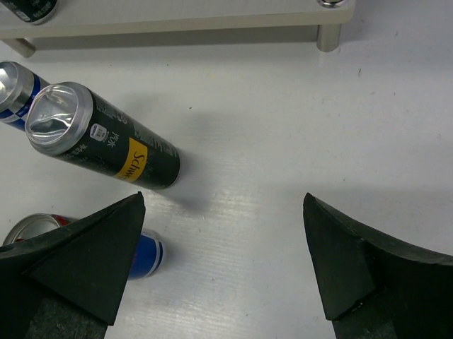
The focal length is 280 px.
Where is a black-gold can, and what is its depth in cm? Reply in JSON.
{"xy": [74, 127], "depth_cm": 18.2}
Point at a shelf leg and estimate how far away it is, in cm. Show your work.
Position in the image: (328, 42)
Opposite edges: (317, 38), (339, 38)
Apparent size = 339 - 317 = 22 px
True size: about 2.3 cm
Distance = focal length * true size / apparent size = 280 * 2.3 / 22 = 29.3 cm
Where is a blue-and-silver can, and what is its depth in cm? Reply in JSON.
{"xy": [21, 85], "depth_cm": 23.1}
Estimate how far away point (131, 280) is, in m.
0.264
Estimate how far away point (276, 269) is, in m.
0.262
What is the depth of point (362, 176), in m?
0.267
